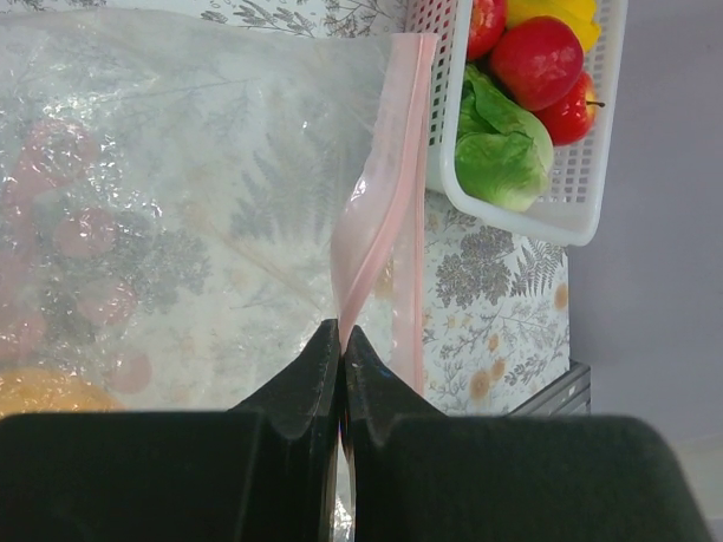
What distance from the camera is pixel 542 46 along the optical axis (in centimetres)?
39.7

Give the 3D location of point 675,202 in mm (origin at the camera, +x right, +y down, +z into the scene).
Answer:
(410, -90, 614)

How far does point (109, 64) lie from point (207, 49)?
2.69 inches

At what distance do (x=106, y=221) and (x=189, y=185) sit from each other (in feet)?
0.20

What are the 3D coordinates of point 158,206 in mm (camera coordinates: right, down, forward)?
(-137, -44, 309)

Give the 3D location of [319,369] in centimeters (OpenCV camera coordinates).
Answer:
(-0.9, 2.1, 10.0)

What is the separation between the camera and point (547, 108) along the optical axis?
0.46 m

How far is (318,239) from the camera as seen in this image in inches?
15.70

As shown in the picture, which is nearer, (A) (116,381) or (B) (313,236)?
(A) (116,381)

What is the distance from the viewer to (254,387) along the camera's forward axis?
0.37 meters

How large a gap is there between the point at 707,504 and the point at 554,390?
0.33 m

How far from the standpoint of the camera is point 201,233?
0.33 m

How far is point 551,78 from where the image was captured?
40.4 centimetres

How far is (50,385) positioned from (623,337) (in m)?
0.73

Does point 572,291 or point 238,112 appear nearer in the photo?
point 238,112

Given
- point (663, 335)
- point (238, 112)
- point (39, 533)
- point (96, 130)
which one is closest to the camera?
point (39, 533)

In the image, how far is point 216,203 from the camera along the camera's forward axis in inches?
13.20

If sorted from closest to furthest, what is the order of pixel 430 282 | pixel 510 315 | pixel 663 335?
pixel 430 282 → pixel 510 315 → pixel 663 335

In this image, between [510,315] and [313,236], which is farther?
[510,315]

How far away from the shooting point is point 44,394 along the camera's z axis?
0.27 meters

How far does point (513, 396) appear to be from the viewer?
62.7 cm

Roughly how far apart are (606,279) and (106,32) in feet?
2.28
